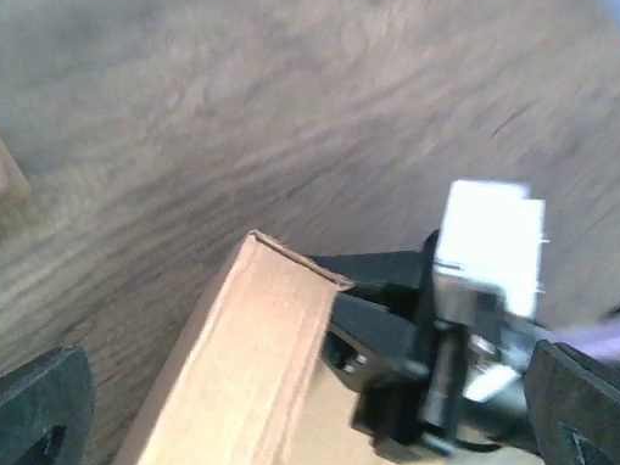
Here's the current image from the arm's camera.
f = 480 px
Q: Along the gripper frame's vertical axis, how far is the box at (x=233, y=414) from where the gripper points?
a) 72 millimetres up
b) 72 millimetres down
A: b
Q: At what distance from the camera does the box at (x=233, y=414) appear?
a) 338 millimetres
b) 173 millimetres
c) 662 millimetres
A: b
Q: sideways offset the box at (x=233, y=414) vs gripper
a) 28 millimetres right
b) 28 millimetres left
A: b
